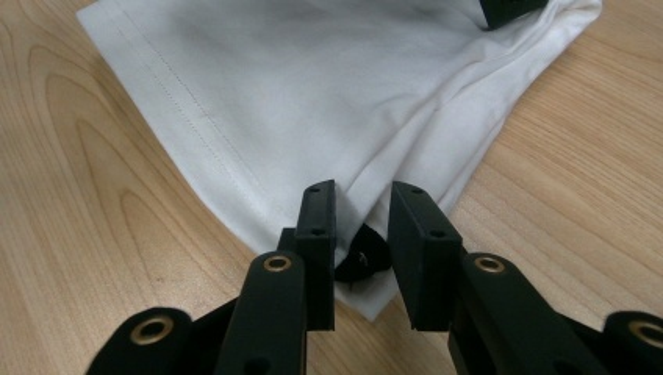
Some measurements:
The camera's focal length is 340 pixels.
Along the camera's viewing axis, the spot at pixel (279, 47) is 16 cm out.
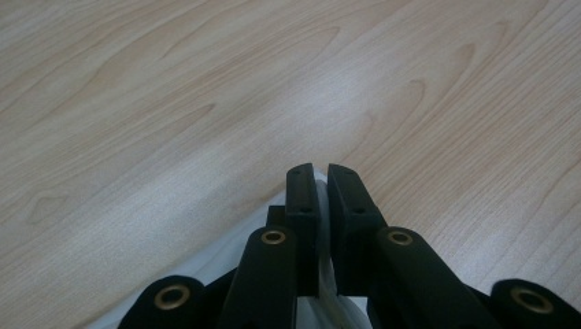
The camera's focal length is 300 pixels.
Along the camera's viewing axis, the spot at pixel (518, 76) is 19 cm out.
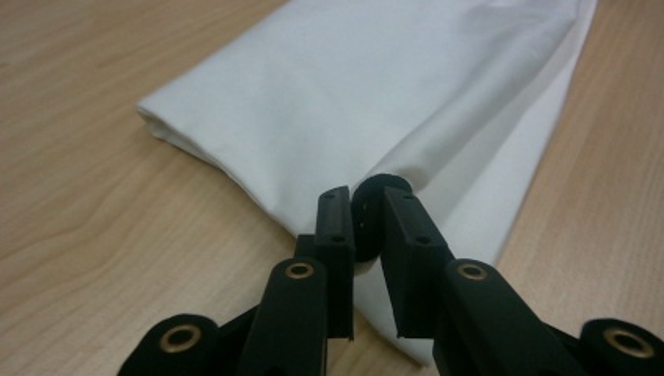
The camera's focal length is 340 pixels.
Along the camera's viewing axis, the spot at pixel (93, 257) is 14 cm out.
